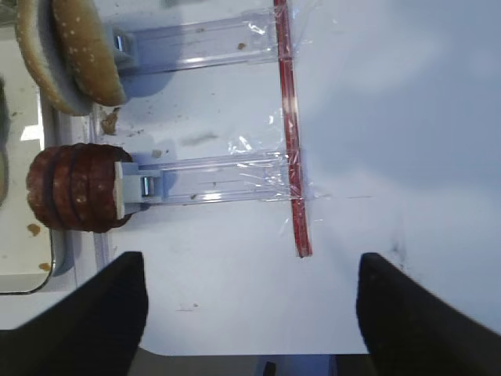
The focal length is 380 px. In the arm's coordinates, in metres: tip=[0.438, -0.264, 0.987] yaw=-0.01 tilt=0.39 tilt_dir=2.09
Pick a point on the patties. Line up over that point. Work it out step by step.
Patties: at (73, 188)
Going straight down, the gripper lands at: (297, 208)
Error right in the picture: about -0.145 m
Error up in the picture: about 0.018 m
Picture right, in the arm's axes = (cos(yaw), sin(yaw)) = (cos(-0.01), sin(-0.01)) = (1.000, -0.010)
Picture up, in the arm's axes = (-sin(yaw), cos(yaw)) = (0.010, 1.000)
Move = error right * picture right + error up * picture up = -0.145 * (1.000, -0.010) + 0.018 * (0.010, 1.000) = (-0.145, 0.019) m
Target = tip + move = (0.438, -0.264) + (-0.145, 0.019) = (0.293, -0.245) m
Length of the move = sqrt((-0.145)^2 + 0.019^2) = 0.146 m
Lined up before the move (within 0.02 m)? 0.146 >= 0.02, so no
